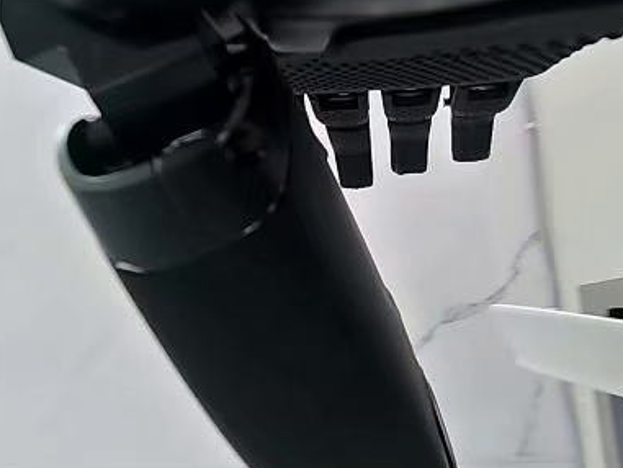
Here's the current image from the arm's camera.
Does the surface at <108, 203> sit beyond the 4in mark from the camera?
[1] No [2] Yes
1
What distance is the surface at <476, 215> from the camera at?
[1] 4.7in [2] 10.0in [3] 21.2in
3
Let me know the depth of the surface at <290, 92>.
[1] 2.5in [2] 0.6in [3] 1.2in [4] 4.9in
1
What's the camera's distance to the surface at <71, 310>?
[1] 23.5in [2] 11.3in
1
